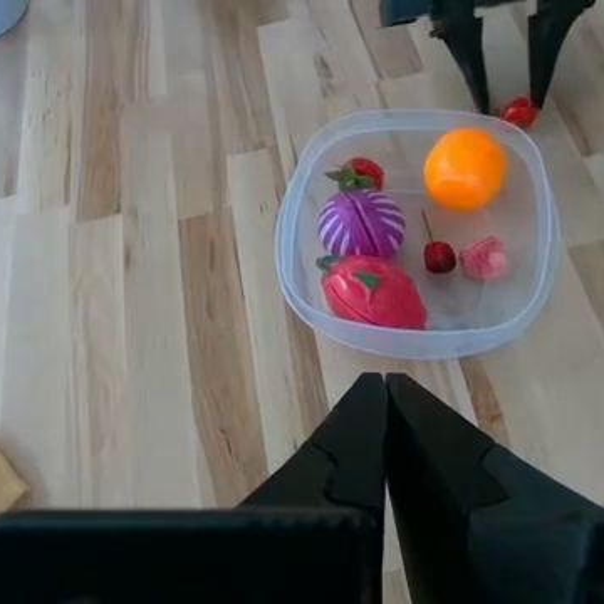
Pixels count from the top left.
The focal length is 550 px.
Q: Check whether the red fruit seen at (369, 292) measures more than 2.1 centimeters from side to side.
A: yes
Q: For a two-finger grasp, how wide is the orange fruit seen at (467, 156)?
A: Around 5.3 centimeters across.
Q: Work out how long the red fruit seen at (369, 292) is.
A: I'd guess 6.1 centimeters.
Q: Tell me the distance from the camera to the orange fruit seen at (467, 156).
A: Its depth is about 35.8 centimeters.
Q: Depth to the red fruit seen at (369, 292), please.
A: Roughly 33.2 centimeters.
